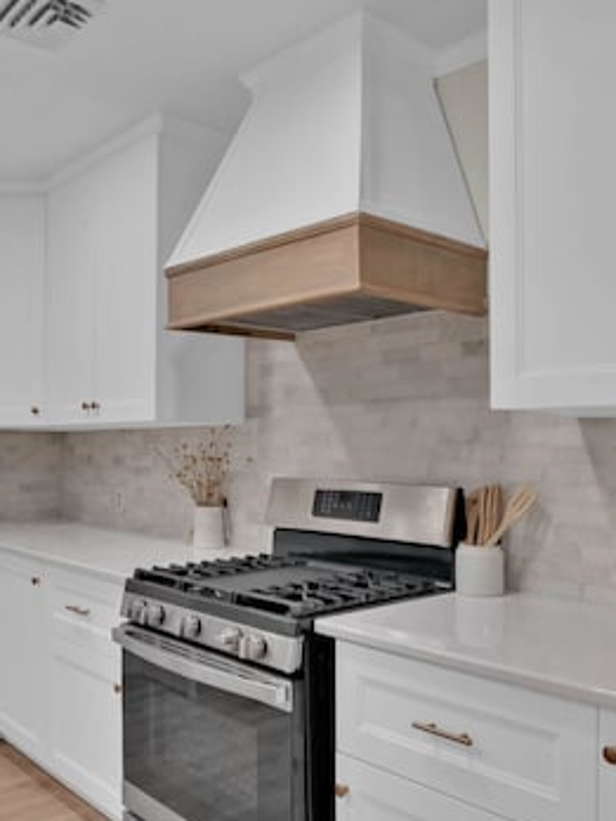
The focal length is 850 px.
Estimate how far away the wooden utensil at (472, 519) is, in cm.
231.1
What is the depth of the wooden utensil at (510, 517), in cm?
217.4
